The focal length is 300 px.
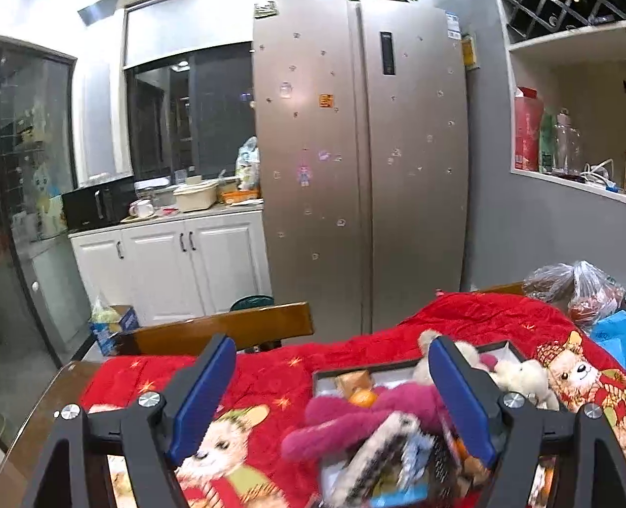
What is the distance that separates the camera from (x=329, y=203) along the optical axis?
119.2cm

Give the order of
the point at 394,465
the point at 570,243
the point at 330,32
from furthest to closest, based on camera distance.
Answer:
the point at 330,32, the point at 570,243, the point at 394,465

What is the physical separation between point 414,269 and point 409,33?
1047 millimetres

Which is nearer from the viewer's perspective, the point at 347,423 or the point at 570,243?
the point at 347,423

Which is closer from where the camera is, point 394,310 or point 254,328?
point 254,328

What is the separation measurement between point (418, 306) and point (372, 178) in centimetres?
64.8

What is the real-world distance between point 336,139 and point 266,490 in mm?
1110

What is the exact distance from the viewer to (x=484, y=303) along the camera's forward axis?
52.7 cm

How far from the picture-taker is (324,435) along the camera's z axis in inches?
9.94

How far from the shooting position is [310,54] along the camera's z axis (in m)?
0.979

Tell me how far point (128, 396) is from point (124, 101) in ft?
6.906

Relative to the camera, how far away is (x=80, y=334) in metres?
1.608

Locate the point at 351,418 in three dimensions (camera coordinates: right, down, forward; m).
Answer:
(0.036, 0.164, 0.268)

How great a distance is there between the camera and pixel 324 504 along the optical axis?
203mm

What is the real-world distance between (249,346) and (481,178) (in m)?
1.164

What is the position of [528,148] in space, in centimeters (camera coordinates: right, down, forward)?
(78.1, -39.0, 85.6)

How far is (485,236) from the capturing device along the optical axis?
119.9 cm

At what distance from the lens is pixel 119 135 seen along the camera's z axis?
5.476ft

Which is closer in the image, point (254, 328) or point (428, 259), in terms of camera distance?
point (254, 328)

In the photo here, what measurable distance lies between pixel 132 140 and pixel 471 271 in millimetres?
2306

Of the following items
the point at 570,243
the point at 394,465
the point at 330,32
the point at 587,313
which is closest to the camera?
the point at 394,465

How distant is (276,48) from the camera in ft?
3.150

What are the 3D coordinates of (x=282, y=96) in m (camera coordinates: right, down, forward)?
(-0.121, -0.593, 1.031)
